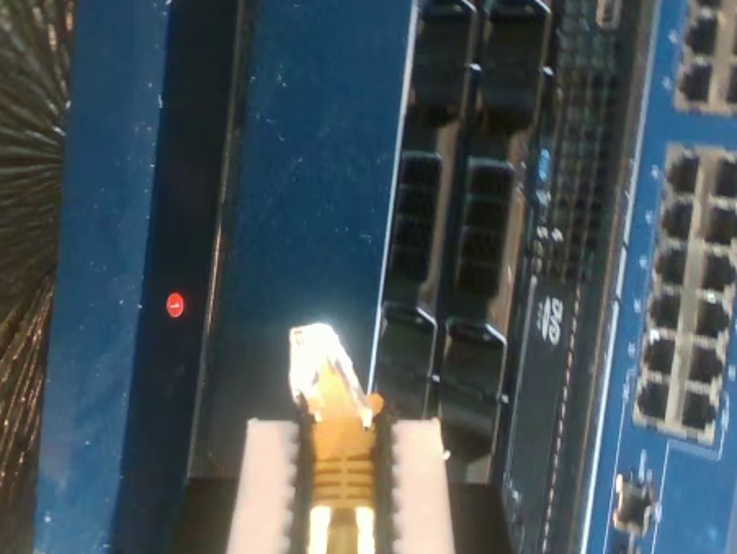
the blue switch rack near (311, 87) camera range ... 15.8 in.
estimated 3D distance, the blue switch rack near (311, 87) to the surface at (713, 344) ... 7.3 in.
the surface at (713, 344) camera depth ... 12.1 in.
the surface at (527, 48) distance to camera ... 13.0 in.
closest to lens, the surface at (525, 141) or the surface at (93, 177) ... The surface at (525, 141).
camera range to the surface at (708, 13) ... 11.9 in.
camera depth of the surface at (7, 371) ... 14.2 in.
